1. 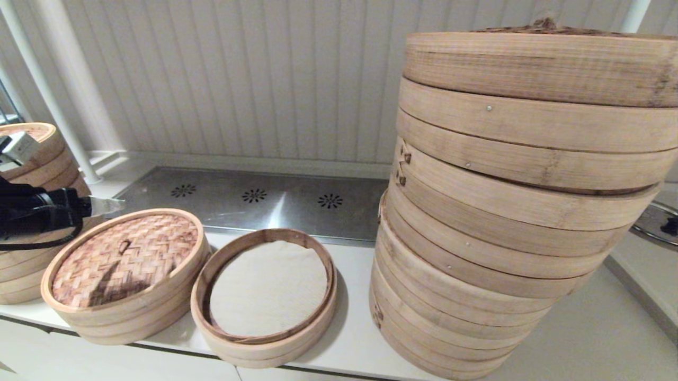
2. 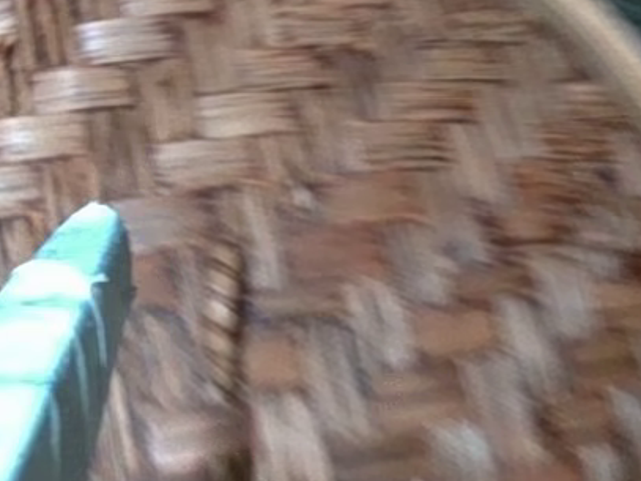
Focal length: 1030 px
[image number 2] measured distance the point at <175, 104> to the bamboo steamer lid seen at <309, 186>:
0.040 metres
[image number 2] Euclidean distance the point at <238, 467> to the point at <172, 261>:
0.052 metres
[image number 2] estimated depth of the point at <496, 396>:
0.249 metres
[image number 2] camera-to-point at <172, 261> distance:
0.248 metres
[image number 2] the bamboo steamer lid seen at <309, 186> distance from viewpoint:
0.259 metres
